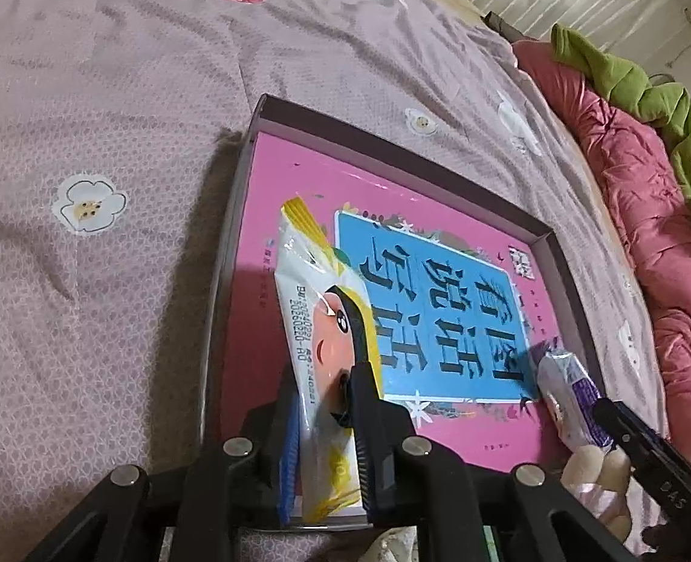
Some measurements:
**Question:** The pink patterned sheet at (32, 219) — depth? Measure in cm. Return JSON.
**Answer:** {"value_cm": 11.7}

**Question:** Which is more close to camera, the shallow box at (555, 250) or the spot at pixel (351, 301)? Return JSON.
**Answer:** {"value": "spot at pixel (351, 301)"}

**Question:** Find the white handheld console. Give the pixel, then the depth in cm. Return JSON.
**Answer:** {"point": null, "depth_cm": null}

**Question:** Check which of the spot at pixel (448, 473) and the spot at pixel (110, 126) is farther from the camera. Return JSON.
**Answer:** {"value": "spot at pixel (110, 126)"}

